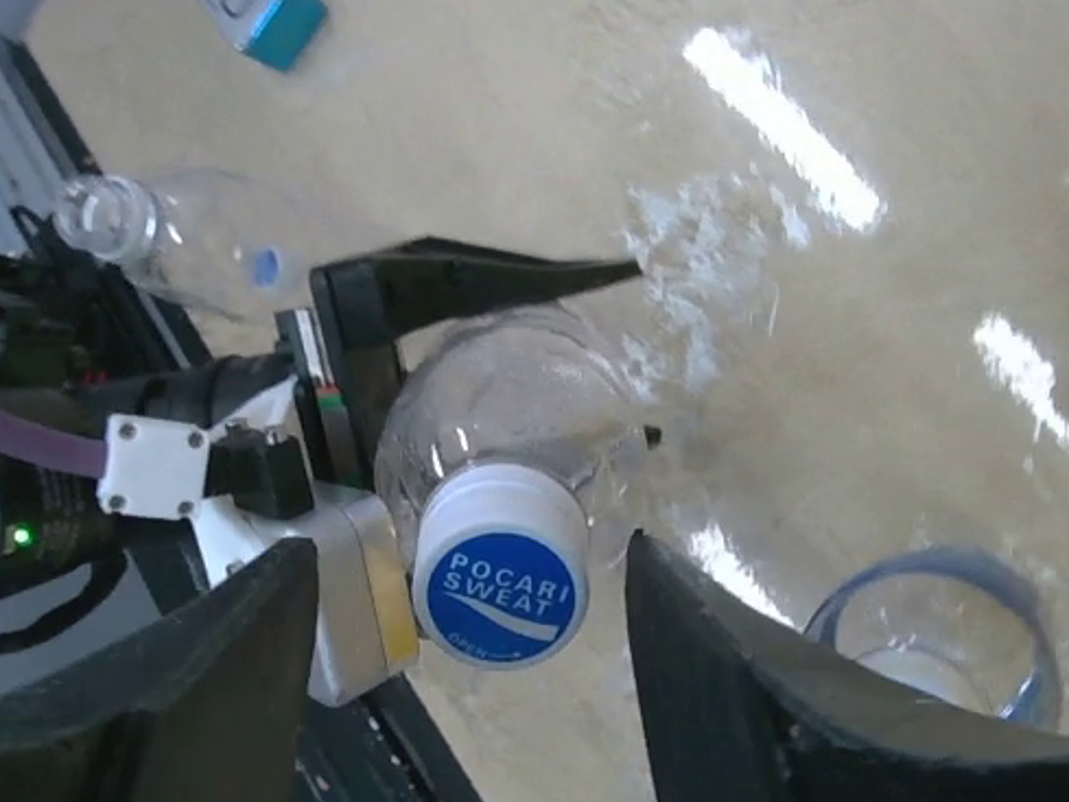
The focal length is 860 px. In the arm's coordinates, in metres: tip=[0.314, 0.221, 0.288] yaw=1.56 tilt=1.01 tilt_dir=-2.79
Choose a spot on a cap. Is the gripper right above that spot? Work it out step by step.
Cap: pixel (501, 532)
Spot straight below the gripper: (470, 549)
Error right in the image ≈ 0.009 m
Error up in the image ≈ 0.004 m
Image right, in the arm's axes = (cos(yaw), sin(yaw)) = (cos(1.56), sin(1.56)) = (0.011, 1.000)
Image up, in the arm's axes = (-sin(yaw), cos(yaw)) = (-1.000, 0.011)
Move = error right × image right + error up × image up = 0.009 × (0.011, 1.000) + 0.004 × (-1.000, 0.011) = (-0.004, 0.009) m
New position = tip + move = (0.314, 0.221) + (-0.004, 0.009) = (0.310, 0.230) m
Distance to move = √((-0.004)² + 0.009²) = 0.010 m
Lined up (within 0.02 m)? 0.010 < 0.02, so yes
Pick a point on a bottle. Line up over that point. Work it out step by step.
Bottle: pixel (512, 444)
Spot straight below the gripper: (470, 549)
Error right in the image ≈ -0.006 m (as if seen from straight overhead; perspective puts the point's pixel right of the landing spot)
Error up in the image ≈ 0.020 m
Image right, in the arm's axes = (cos(yaw), sin(yaw)) = (cos(1.56), sin(1.56)) = (0.011, 1.000)
Image up, in the arm's axes = (-sin(yaw), cos(yaw)) = (-1.000, 0.011)
Move = error right × image right + error up × image up = -0.006 × (0.011, 1.000) + 0.020 × (-1.000, 0.011) = (-0.020, -0.006) m
New position = tip + move = (0.314, 0.221) + (-0.020, -0.006) = (0.294, 0.215) m
Distance to move = √((-0.020)² + (-0.006)²) = 0.021 m
Lined up before moving (within 0.02 m)? 0.021 ≥ 0.02, so no
